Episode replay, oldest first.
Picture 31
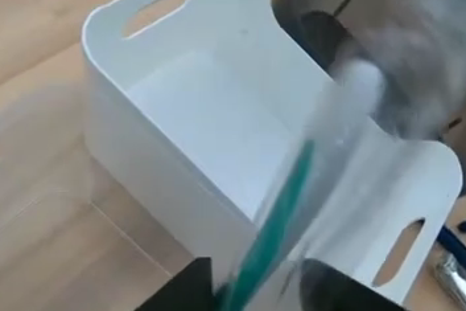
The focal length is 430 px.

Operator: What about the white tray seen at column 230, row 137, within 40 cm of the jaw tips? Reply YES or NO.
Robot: YES
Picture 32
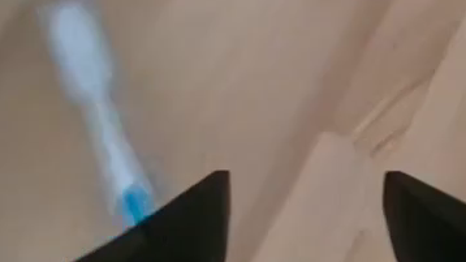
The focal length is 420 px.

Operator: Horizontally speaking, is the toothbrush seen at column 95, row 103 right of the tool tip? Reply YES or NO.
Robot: NO
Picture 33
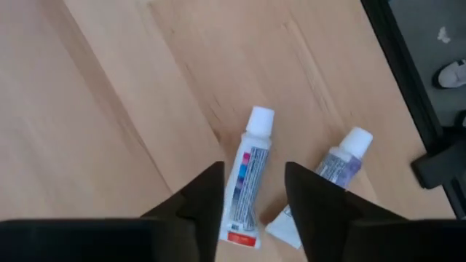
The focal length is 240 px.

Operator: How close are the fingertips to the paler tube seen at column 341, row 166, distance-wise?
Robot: Approx. 7.8 cm
